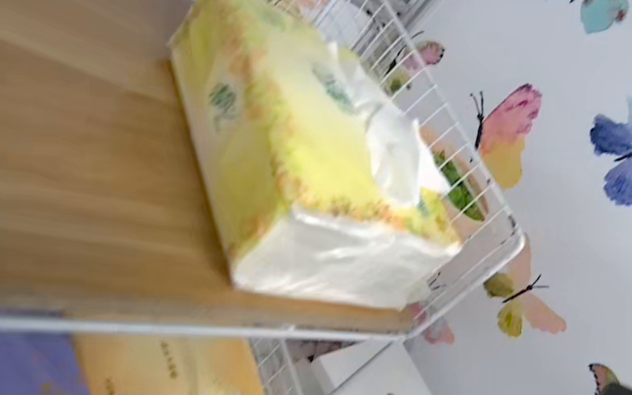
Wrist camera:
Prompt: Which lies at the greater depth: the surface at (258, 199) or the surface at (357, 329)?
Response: the surface at (357, 329)

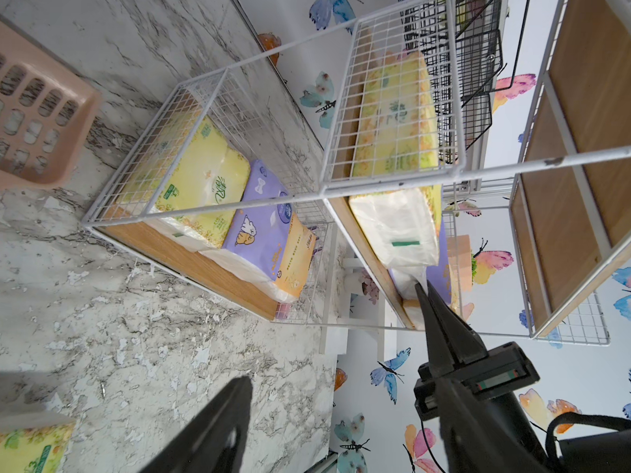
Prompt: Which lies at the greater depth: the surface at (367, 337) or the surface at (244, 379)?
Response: the surface at (367, 337)

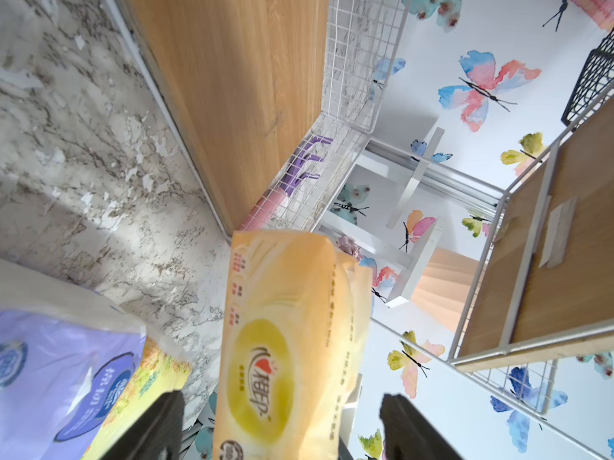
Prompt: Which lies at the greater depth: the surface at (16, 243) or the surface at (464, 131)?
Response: the surface at (464, 131)

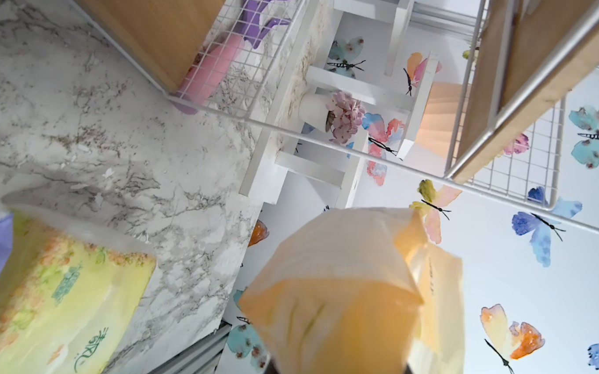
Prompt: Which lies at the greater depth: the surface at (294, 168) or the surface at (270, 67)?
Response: the surface at (294, 168)

